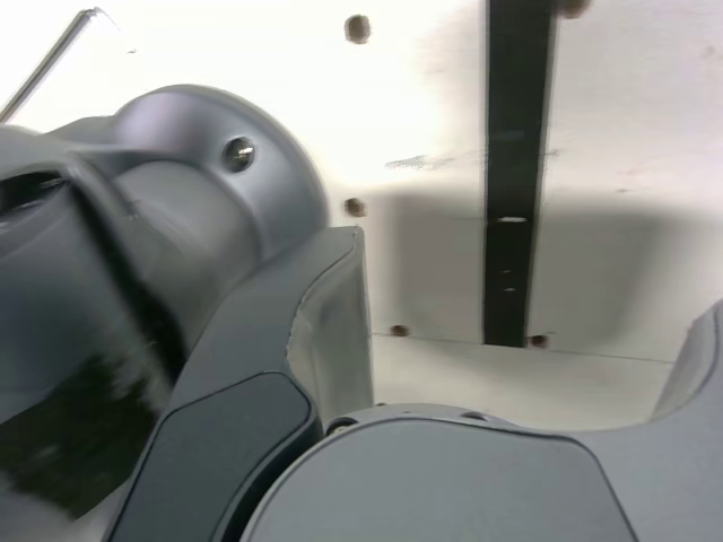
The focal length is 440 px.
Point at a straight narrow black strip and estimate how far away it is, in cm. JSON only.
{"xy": [521, 25], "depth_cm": 13.1}
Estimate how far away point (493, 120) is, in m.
0.149
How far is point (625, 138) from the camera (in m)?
0.142
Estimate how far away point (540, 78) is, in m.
0.138
